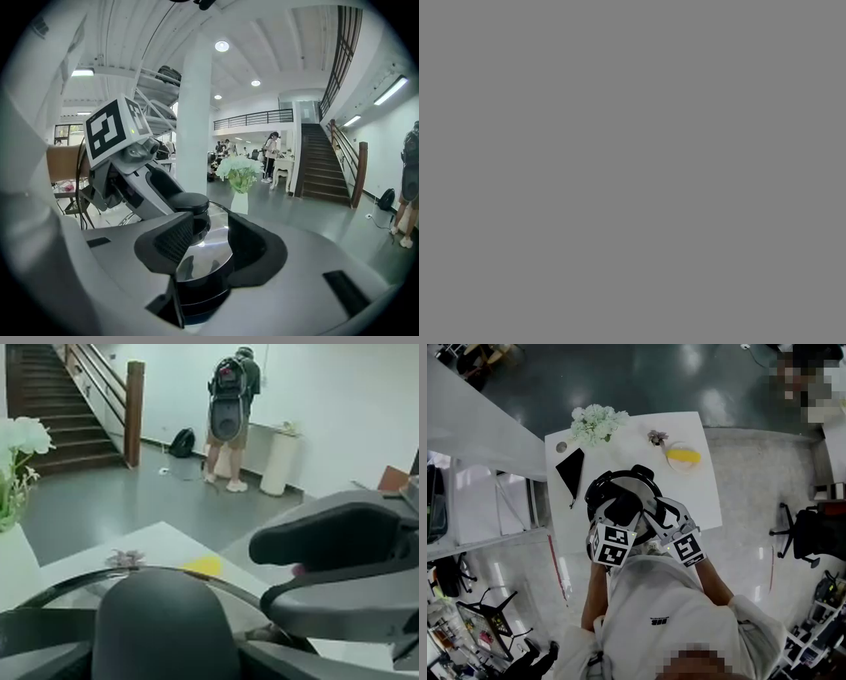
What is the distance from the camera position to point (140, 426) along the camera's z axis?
2.728 m

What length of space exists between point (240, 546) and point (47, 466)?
2.129 metres

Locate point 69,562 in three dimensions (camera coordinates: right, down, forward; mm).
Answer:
(-342, 122, 485)

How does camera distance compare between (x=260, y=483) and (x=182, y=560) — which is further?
(x=260, y=483)

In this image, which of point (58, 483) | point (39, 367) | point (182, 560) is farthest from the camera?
point (39, 367)

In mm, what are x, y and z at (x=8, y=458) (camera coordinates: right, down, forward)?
(-192, -57, 169)

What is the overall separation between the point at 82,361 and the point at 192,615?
14.816 feet

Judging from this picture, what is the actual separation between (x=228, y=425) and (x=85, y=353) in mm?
2642

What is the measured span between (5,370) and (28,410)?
113.6 cm

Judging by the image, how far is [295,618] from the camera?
96 millimetres

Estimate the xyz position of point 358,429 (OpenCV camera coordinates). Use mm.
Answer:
(1698, -923, 2404)

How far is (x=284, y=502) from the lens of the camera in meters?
2.614

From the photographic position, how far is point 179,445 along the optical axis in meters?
3.628

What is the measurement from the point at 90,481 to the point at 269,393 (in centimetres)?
245.6

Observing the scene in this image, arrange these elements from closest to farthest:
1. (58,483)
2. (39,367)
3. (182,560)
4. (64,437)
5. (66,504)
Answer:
(182,560) < (66,504) < (58,483) < (64,437) < (39,367)

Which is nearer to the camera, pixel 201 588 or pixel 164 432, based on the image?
pixel 201 588

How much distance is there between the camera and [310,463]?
110.50 inches

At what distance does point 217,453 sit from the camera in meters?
2.646

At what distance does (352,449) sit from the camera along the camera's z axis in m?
2.492

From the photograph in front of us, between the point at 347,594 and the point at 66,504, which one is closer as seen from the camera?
the point at 347,594

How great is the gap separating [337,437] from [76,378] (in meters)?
4.173

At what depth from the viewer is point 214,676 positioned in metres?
0.082

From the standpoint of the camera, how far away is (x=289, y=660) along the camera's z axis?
0.082 metres
